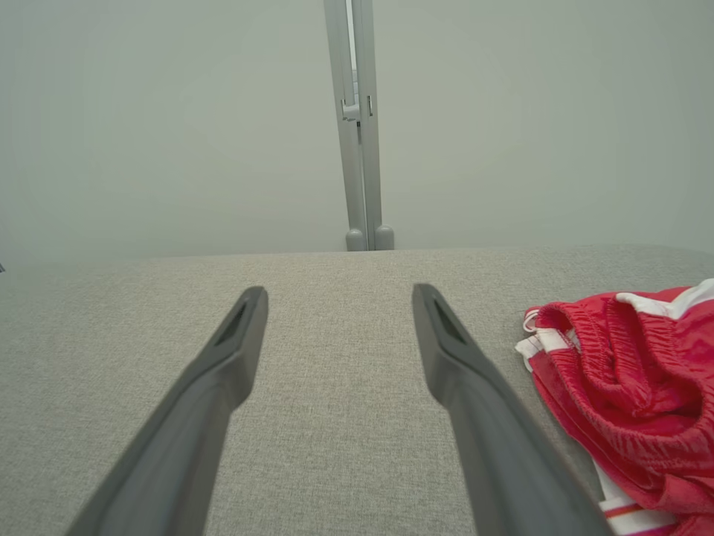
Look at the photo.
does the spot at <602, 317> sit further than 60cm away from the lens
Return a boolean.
false
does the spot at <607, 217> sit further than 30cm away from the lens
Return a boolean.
true
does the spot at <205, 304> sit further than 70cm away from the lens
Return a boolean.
false
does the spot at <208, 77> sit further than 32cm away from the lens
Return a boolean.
true
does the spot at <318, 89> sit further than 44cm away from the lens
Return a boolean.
true
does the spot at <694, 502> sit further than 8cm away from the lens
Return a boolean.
true
